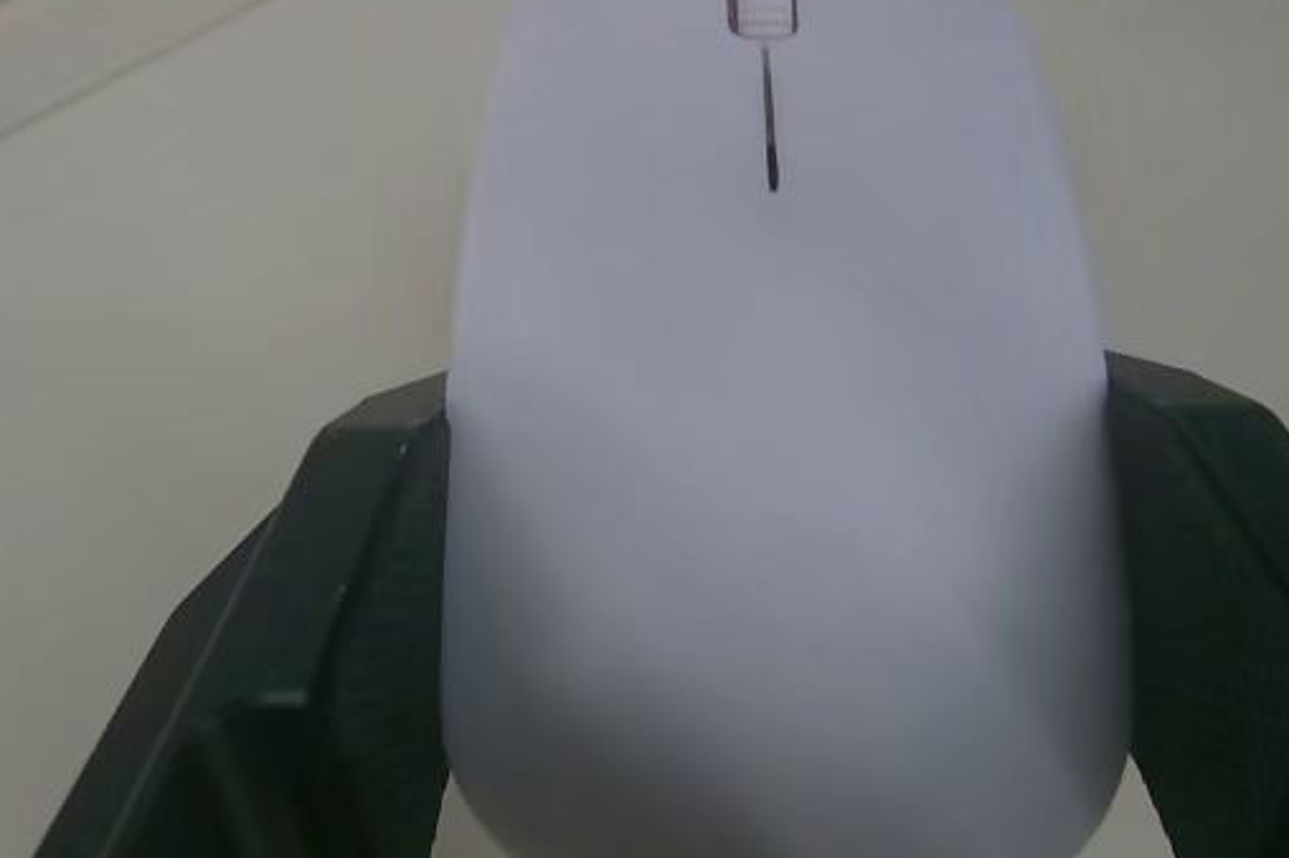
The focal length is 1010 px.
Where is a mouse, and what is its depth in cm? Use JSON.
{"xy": [785, 587], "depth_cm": 7.5}
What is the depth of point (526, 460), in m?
0.081
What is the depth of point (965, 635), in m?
0.074
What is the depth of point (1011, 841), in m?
0.073
